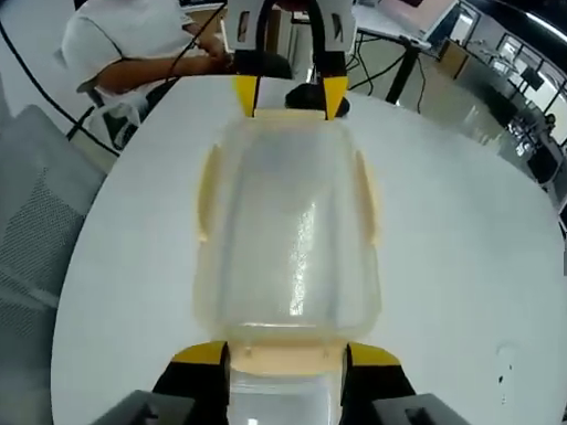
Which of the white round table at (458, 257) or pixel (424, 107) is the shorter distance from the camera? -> the white round table at (458, 257)
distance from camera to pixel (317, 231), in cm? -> 19.8 cm
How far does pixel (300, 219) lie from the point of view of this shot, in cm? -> 20.2 cm
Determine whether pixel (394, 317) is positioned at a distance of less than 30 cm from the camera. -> yes
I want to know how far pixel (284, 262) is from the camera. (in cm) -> 18.7 cm
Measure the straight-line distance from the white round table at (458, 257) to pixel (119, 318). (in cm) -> 40.5 cm
